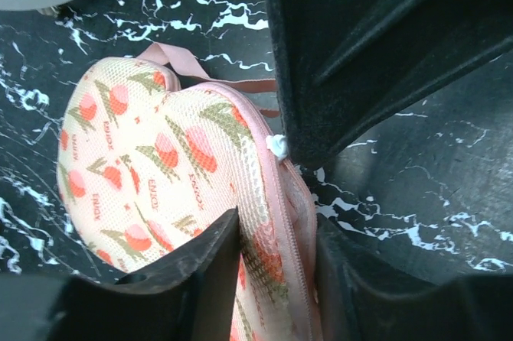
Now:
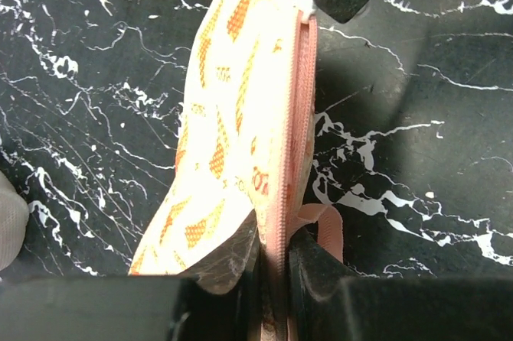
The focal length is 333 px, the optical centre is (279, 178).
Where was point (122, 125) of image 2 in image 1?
hidden
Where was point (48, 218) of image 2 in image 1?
[5, 249]
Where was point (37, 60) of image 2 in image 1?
[2, 93]
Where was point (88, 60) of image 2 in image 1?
[60, 94]
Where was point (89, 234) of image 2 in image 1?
[52, 261]
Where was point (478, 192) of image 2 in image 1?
[405, 194]
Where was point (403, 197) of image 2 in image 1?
[349, 202]
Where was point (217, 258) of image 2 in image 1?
on the gripper
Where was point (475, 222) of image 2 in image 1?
[405, 218]
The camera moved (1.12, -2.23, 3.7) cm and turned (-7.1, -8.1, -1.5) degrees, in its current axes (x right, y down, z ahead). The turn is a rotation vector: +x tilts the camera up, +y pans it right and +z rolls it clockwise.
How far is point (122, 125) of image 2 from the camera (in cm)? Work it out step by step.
Match in image 1: hidden, so can't triangulate
Estimated depth ≈ 31.2 cm
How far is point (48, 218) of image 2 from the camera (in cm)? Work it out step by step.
Match in image 1: (5, 249)
Lens distortion: too large to triangulate
Estimated depth ≈ 37.4 cm
